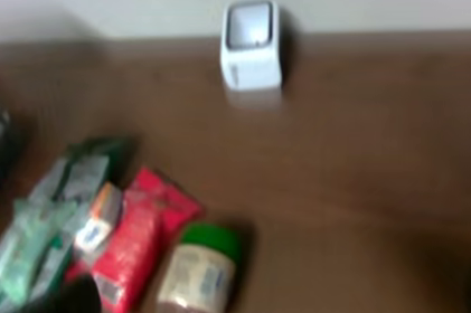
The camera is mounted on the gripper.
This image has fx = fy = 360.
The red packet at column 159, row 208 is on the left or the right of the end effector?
Left, judging by the image.
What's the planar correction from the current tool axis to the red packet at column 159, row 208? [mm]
Move the gripper 136 mm to the left and 152 mm down.
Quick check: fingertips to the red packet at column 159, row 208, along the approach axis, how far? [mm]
Close to 291 mm.
